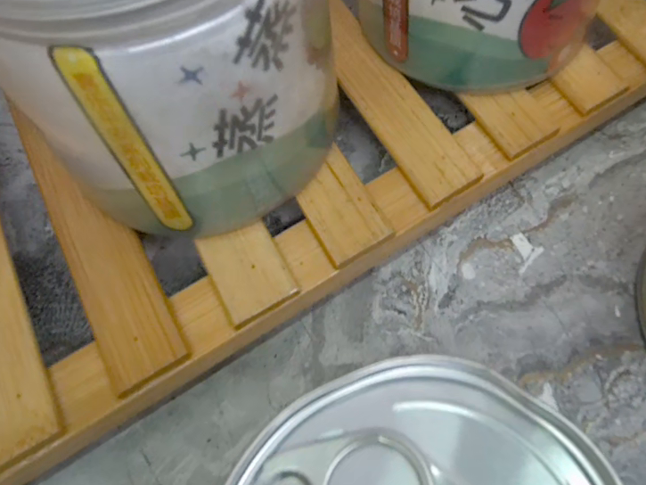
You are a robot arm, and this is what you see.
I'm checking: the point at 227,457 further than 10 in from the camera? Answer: No.
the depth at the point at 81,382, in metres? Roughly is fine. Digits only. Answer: 0.16
